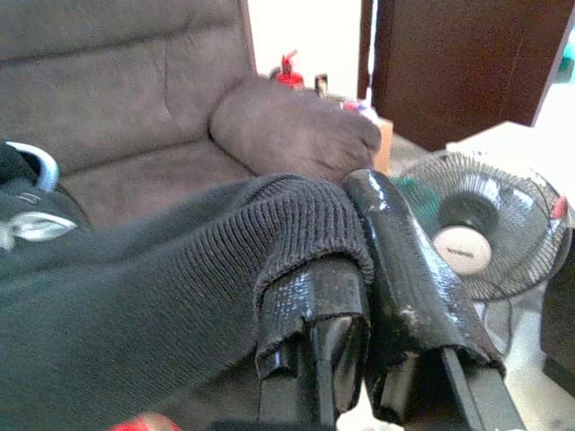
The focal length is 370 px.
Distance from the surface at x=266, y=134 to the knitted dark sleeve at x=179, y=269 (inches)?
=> 32.6
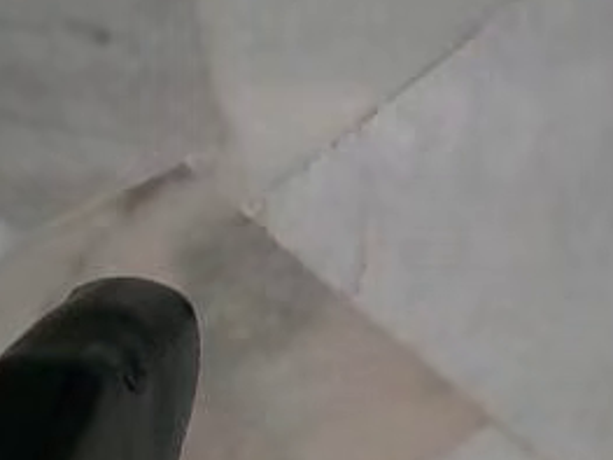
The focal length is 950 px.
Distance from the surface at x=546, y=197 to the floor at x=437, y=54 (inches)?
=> 4.7
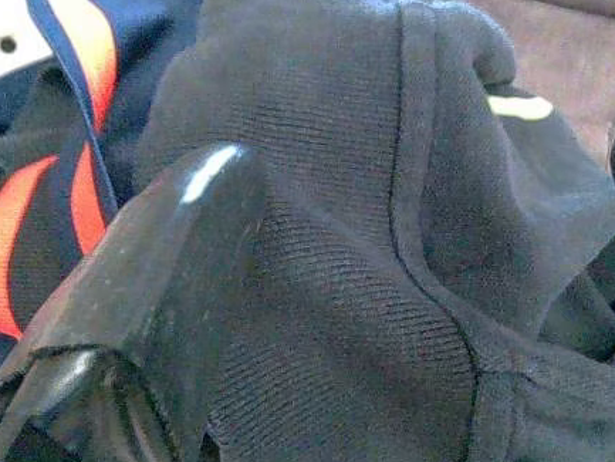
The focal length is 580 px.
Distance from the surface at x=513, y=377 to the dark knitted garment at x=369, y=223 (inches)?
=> 1.7
